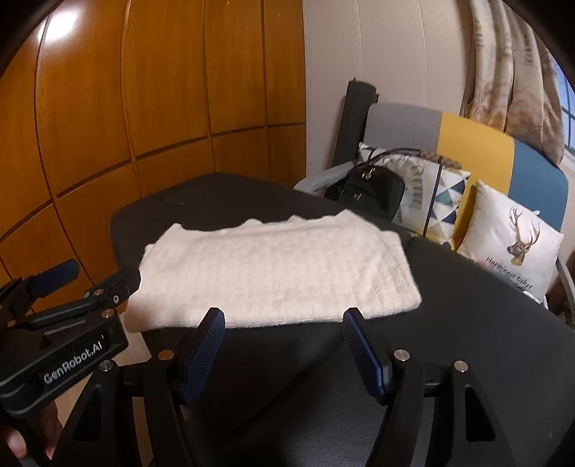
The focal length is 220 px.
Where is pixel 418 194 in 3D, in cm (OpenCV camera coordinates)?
(53.7, -22.6, 73.8)

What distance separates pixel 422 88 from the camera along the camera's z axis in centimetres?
77.4

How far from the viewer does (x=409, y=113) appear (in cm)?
77.8

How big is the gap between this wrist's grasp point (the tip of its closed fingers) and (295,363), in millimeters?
135

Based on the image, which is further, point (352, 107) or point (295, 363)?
point (352, 107)

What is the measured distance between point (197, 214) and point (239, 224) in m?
0.149

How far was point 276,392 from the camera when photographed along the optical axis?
0.201 meters

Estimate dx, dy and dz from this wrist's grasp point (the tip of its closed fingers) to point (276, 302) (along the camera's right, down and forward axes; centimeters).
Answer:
(-0.9, 2.9, 15.1)

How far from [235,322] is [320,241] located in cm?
18.7

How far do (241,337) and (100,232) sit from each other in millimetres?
825

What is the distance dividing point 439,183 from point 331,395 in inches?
32.90

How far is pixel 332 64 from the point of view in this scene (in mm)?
1036

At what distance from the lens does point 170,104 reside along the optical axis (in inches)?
26.66

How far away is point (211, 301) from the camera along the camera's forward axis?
0.284 meters

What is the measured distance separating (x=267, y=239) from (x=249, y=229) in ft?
0.220

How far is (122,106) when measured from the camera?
524mm

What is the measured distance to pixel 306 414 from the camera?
0.177m

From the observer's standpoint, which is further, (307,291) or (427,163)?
(427,163)

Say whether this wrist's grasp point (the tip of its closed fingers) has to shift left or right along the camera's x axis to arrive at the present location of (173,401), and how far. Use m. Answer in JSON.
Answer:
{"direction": "left", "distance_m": 0.036}

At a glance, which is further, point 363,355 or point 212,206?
point 212,206

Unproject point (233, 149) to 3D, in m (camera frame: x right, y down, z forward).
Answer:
(-0.250, -0.516, 1.021)

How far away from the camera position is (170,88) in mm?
638

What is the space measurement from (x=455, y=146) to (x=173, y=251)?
1088 mm

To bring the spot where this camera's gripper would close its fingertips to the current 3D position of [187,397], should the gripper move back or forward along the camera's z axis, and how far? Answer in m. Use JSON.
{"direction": "back", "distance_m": 0.070}

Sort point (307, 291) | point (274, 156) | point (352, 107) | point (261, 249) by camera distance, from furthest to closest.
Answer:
point (274, 156) > point (352, 107) > point (261, 249) > point (307, 291)

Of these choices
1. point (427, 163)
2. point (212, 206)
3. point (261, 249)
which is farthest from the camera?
point (427, 163)

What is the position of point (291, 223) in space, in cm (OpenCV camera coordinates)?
(1.6, -5.5, 43.6)
